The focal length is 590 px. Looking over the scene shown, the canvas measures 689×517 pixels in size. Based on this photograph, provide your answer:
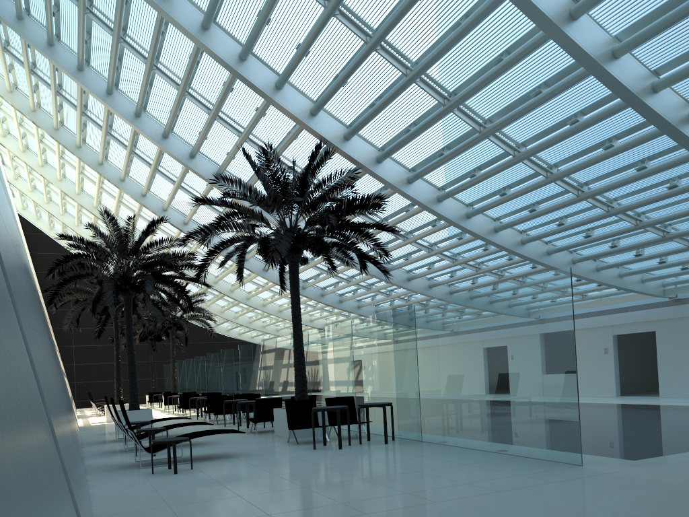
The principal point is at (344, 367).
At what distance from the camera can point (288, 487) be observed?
24.2 ft

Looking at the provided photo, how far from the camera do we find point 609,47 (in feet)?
29.9

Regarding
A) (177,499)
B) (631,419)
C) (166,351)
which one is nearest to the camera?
(177,499)

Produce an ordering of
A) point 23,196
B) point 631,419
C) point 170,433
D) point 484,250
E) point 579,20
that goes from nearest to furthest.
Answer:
point 579,20 → point 631,419 → point 170,433 → point 484,250 → point 23,196

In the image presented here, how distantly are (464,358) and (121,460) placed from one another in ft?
21.5

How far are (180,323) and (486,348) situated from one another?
2328 centimetres

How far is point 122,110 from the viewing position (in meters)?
17.7

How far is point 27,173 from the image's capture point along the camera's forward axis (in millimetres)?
30045

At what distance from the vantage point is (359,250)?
514 inches

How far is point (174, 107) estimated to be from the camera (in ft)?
53.3

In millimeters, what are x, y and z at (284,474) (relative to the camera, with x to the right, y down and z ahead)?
(-864, 1529, 8421)

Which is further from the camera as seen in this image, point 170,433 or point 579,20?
point 170,433

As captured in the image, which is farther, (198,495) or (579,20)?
(579,20)

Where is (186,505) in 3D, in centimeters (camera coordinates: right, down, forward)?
(-179, 156, 663)

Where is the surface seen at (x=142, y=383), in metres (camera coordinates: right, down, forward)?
(-14.23, 1.10, 41.29)

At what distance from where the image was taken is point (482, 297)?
9489 mm

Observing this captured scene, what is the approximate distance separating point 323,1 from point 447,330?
6374 mm

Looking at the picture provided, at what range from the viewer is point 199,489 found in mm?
7622

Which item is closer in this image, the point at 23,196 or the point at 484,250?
the point at 484,250

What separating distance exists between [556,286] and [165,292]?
1409cm

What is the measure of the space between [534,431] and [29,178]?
31.5 meters

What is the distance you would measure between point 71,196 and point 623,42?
26.1 metres

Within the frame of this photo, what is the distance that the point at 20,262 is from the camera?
26.8ft
